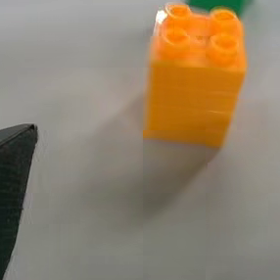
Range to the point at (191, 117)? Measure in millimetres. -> 140
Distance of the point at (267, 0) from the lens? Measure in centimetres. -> 21.4
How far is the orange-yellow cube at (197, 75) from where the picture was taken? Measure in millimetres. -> 126
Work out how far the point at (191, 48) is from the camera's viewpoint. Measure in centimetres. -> 12.9
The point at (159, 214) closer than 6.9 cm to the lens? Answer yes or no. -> No.
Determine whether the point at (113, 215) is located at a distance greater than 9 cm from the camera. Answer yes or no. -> Yes.
